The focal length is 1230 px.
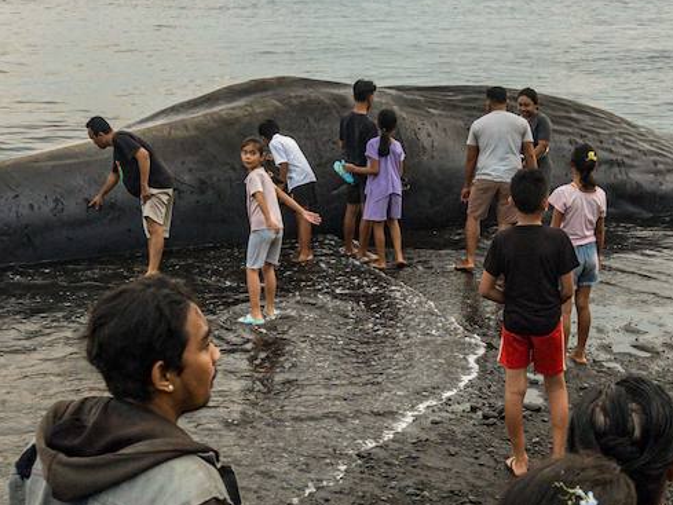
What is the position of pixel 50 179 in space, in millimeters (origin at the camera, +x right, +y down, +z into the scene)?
(-3132, -776, 13740)

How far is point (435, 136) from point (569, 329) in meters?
5.54

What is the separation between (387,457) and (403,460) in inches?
4.4

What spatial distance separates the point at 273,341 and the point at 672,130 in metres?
19.3

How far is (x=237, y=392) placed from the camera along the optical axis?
8.80 meters

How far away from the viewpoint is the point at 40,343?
407 inches

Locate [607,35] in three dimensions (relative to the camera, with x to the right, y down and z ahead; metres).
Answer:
(14.72, -11.65, 67.86)

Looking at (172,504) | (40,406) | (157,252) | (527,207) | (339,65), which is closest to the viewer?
(172,504)

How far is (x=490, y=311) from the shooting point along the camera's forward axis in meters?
11.3

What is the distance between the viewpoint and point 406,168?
15.2m

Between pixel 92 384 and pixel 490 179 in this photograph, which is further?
pixel 490 179

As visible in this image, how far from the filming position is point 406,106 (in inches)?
619

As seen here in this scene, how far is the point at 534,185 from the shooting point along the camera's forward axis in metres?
7.02

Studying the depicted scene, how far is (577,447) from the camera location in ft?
10.1

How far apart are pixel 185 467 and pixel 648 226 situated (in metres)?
13.4

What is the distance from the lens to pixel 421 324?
35.2 feet

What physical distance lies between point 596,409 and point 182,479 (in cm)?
108

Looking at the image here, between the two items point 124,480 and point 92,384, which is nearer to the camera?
point 124,480

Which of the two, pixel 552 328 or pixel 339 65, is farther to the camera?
pixel 339 65

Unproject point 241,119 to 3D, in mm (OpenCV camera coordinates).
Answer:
(-1127, -1570, 15002)

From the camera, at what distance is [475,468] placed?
23.8 ft

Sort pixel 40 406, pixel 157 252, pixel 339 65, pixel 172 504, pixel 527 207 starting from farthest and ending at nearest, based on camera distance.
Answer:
pixel 339 65 → pixel 157 252 → pixel 40 406 → pixel 527 207 → pixel 172 504

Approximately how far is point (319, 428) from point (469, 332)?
282 centimetres
